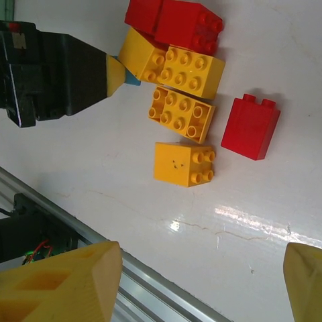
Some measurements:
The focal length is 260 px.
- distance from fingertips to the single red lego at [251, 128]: 0.12 m
